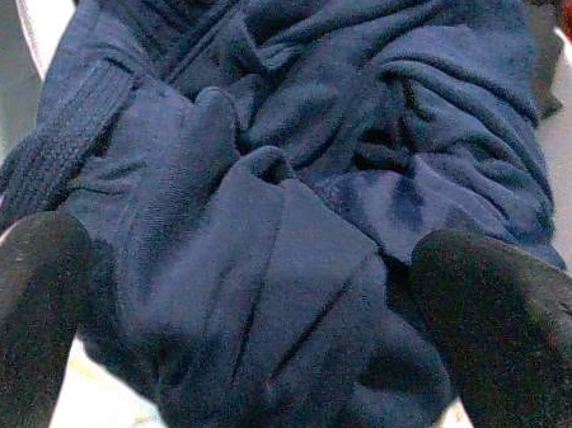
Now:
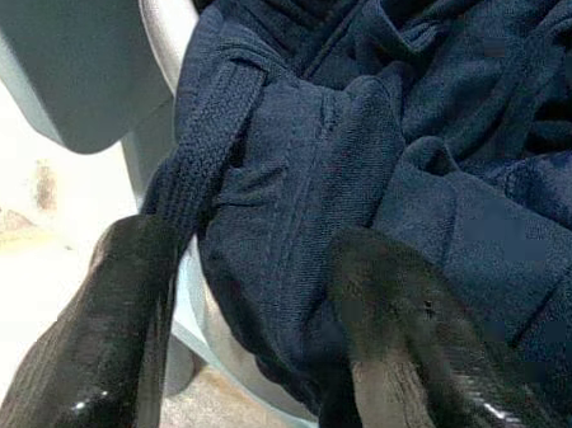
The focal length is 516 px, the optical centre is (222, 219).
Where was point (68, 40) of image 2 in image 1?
out of view
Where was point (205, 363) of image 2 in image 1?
hidden
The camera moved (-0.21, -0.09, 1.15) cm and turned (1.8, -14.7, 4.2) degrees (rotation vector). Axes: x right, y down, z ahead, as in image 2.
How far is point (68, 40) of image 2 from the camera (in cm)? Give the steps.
In image 1: out of view, so can't triangulate
Depth ≈ 21.4 cm
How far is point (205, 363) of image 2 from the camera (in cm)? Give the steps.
In image 1: hidden, so can't triangulate
Depth ≈ 68.3 cm
